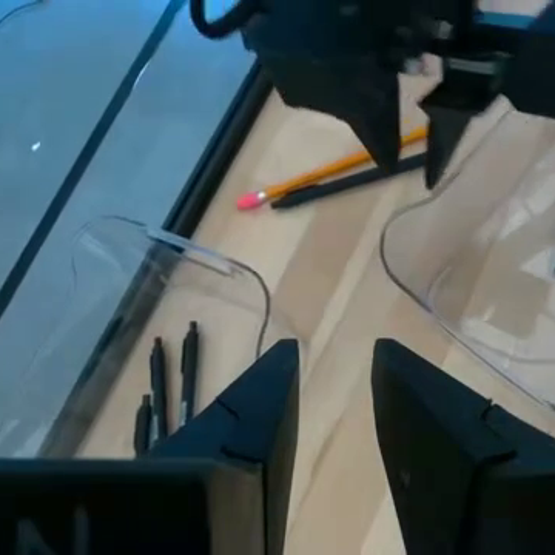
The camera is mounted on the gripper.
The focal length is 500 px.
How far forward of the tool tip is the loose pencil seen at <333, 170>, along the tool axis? Estimated 33.5 cm.
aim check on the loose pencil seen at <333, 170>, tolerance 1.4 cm No
